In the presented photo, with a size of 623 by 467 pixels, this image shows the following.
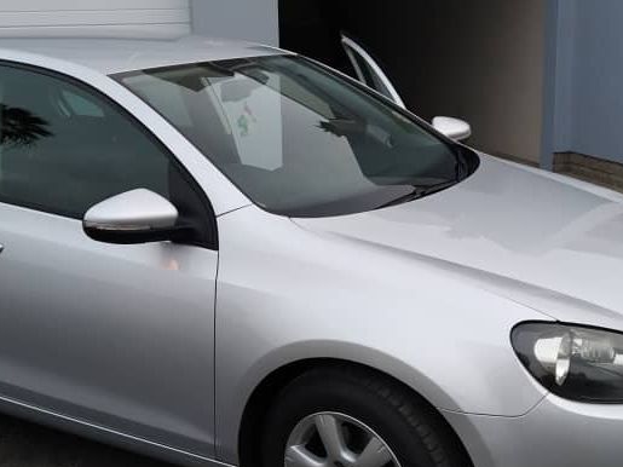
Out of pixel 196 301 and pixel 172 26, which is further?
pixel 172 26

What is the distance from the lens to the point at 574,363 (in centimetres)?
236

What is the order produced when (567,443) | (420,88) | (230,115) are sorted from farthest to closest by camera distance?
(420,88) > (230,115) > (567,443)

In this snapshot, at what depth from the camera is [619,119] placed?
7.40m

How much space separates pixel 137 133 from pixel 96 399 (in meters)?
0.88

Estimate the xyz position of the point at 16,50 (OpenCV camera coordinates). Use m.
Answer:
(-1.08, -0.67, 3.36)

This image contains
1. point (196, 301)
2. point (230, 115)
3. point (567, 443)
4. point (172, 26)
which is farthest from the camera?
point (172, 26)

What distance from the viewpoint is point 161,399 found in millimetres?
2876

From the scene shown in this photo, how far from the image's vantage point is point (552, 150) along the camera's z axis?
821cm

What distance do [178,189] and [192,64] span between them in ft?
2.41

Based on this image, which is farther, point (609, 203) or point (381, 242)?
point (609, 203)

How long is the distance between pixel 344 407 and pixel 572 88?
619 centimetres

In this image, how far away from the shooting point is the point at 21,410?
3251 millimetres

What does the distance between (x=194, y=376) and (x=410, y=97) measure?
11.0 metres

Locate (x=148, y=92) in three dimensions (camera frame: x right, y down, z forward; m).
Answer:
(-0.55, -0.48, 3.10)

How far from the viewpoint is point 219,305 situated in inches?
106

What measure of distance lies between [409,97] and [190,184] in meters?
10.9

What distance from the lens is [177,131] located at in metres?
2.96

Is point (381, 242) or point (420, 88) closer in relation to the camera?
point (381, 242)

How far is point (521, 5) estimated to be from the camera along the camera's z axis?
9.14 m

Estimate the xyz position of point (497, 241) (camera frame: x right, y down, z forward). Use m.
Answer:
(0.56, 0.02, 2.78)

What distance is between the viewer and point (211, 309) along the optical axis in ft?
8.86

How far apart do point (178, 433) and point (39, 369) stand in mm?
579
